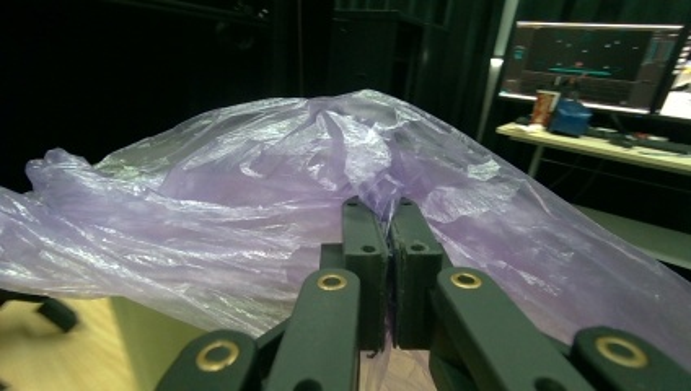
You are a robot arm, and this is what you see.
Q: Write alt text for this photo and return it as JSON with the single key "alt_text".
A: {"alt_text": "A dark gripper pinching thin, translucent purple plastic, with a desk and a lit screen in the background."}
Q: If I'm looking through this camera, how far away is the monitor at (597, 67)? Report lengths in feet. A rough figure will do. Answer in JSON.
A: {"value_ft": 5}
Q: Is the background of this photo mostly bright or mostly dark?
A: The background is mostly dark.
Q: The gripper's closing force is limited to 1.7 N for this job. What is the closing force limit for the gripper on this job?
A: The closing force is limited to 1.7 N.
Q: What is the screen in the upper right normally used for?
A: It is normally used to display images, text or programs from a computer.
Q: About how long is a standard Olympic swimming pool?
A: 50 metres
